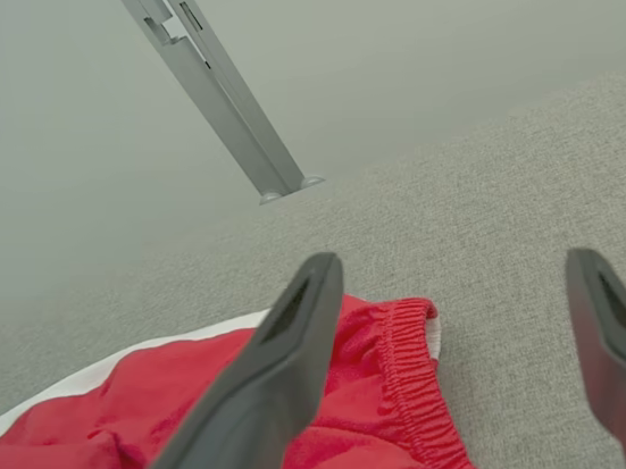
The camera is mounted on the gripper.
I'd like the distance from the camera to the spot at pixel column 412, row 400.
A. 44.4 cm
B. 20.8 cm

B

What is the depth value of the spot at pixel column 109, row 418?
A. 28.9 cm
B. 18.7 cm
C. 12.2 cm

A

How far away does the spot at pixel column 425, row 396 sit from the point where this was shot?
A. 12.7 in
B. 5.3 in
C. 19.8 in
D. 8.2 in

D

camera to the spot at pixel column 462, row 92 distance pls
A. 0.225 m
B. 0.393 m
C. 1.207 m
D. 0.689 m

D

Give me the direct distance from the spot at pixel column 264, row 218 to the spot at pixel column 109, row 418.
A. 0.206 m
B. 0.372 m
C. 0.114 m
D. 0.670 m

A

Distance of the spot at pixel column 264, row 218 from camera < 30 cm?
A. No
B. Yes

A

